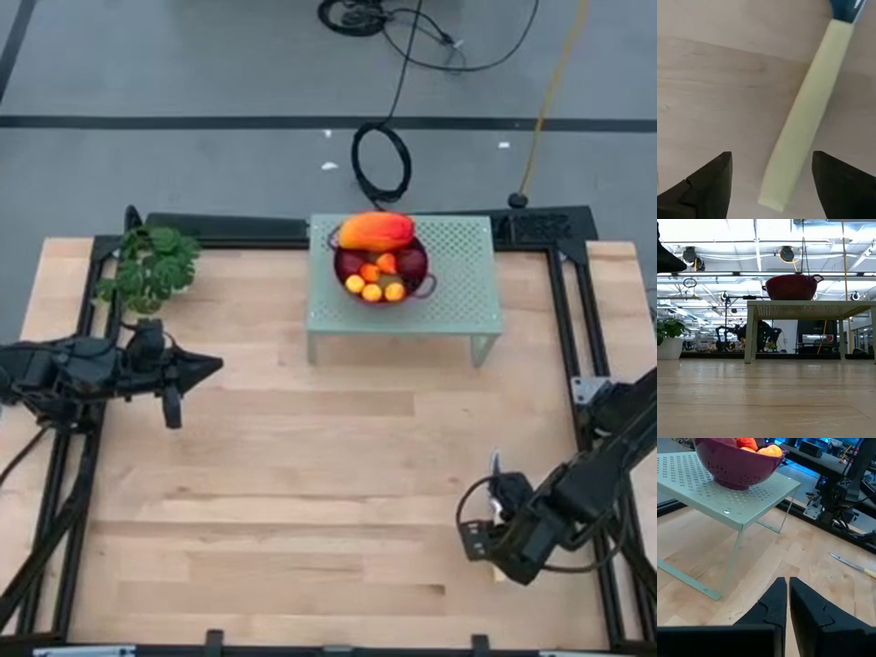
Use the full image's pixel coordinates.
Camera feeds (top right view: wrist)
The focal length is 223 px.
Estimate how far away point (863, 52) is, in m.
0.100
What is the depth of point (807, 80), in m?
0.106
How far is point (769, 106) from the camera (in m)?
0.124
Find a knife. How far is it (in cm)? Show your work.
Position in the image: (804, 121)
Edges: (797, 95), (826, 105)
Size in pixels = sqrt((826 - 797)^2 + (105 - 95)^2) = 31 px
Actual size: about 1.5 cm
Depth = focal length * actual size / size in pixels = 223 * 1.5 / 31 = 10.8 cm
